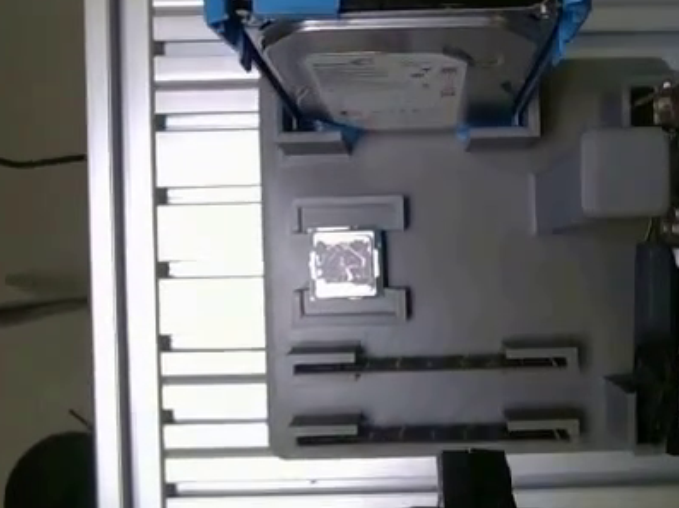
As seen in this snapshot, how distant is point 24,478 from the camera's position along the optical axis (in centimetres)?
121.7

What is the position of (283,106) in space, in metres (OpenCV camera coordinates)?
(-0.026, -0.068, 0.322)

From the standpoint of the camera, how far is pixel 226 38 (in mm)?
223

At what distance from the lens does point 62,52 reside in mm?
1229

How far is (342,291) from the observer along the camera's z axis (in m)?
0.344

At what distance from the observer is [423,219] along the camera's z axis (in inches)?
13.82

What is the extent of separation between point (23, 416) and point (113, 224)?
100.8cm

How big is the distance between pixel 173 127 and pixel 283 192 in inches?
2.83

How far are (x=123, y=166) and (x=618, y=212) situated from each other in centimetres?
26.8

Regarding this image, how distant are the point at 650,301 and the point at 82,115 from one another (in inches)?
44.26

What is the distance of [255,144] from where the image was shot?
0.368 metres

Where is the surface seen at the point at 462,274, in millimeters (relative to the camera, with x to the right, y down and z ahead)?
(65, 11, 348)

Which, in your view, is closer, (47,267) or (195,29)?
(195,29)

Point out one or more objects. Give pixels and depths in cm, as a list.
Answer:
- grey parts tray (450, 245): 34.9 cm
- hard drive (390, 76): 25.8 cm

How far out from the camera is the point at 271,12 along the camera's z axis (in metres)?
0.205

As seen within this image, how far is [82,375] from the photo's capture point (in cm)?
122.3

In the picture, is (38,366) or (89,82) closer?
(89,82)

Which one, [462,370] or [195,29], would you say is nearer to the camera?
[462,370]
